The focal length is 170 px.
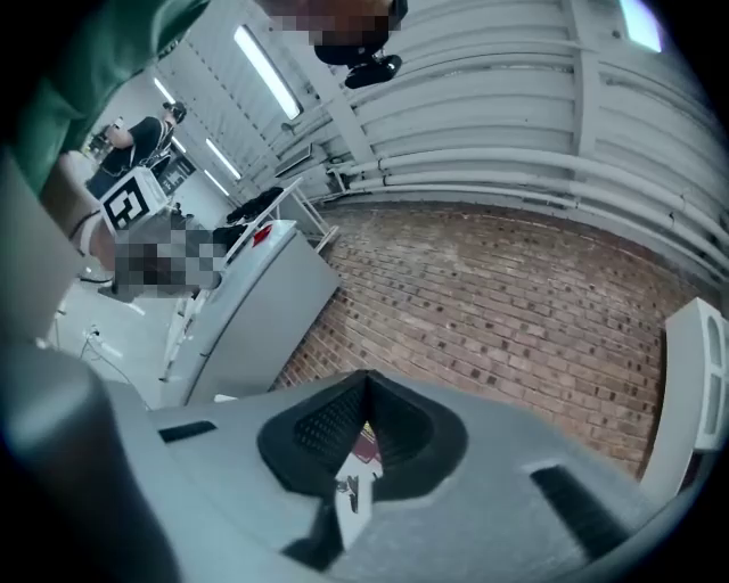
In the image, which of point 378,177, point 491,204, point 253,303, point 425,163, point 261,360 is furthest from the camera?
point 378,177

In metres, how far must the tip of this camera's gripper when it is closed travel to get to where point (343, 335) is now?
1.02

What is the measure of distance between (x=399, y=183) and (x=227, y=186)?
5.70 m

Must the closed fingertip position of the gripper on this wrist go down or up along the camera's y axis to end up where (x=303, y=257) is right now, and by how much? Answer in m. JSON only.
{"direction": "up", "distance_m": 0.222}

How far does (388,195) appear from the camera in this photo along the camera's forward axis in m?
1.80

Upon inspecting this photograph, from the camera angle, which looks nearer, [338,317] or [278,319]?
[278,319]

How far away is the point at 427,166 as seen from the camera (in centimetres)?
126.9

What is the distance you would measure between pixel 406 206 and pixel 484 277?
1030 mm

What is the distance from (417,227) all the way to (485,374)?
1122 millimetres

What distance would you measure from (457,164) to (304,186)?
2.17 metres

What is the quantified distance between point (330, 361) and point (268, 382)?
0.47 m

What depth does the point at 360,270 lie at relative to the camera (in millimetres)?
1335

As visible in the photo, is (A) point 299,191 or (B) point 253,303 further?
(A) point 299,191

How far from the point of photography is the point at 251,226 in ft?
3.69

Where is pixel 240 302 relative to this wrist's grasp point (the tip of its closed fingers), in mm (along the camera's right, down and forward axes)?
(-624, 24, 651)

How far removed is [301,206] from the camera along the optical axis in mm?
1441

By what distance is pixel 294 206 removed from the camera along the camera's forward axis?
1480mm

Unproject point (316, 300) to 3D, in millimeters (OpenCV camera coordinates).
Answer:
(-335, 87, 1129)

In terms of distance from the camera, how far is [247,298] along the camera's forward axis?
2.551 feet

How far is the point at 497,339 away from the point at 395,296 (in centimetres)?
60.9

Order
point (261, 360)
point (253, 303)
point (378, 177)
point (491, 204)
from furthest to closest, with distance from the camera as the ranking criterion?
1. point (378, 177)
2. point (491, 204)
3. point (261, 360)
4. point (253, 303)

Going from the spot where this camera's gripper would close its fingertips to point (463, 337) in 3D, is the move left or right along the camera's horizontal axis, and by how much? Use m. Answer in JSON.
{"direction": "right", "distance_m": 0.483}

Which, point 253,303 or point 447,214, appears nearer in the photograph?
point 253,303

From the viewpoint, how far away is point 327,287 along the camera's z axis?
1173 millimetres

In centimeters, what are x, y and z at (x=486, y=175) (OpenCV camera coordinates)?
(82.7, -76.1, 91.5)

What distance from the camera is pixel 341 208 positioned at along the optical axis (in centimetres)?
213.5

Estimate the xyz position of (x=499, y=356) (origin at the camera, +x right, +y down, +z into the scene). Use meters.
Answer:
(0.606, 0.318, 0.637)
